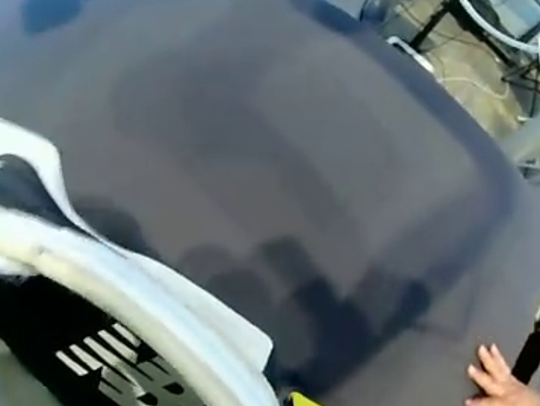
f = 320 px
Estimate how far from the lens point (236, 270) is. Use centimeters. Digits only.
34.8

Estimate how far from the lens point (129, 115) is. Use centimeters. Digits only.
38.3

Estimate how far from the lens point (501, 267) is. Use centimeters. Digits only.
40.3

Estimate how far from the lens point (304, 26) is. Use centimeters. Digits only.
46.4

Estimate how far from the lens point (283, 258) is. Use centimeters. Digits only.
35.9

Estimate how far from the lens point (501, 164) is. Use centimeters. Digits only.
45.6

